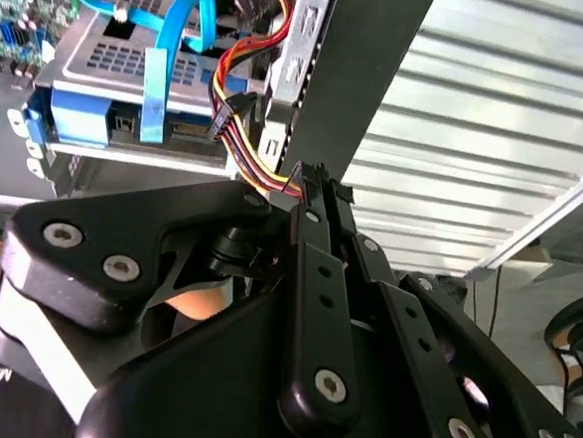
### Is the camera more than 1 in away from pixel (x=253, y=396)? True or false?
true

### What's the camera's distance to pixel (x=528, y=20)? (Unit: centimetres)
approx. 32.8 cm

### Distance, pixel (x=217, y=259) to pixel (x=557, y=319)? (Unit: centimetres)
approx. 245.6 cm

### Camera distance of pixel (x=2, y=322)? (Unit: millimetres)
approx. 75 mm

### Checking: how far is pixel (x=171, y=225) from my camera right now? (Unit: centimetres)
approx. 8.8 cm

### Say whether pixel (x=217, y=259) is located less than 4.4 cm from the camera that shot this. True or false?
false

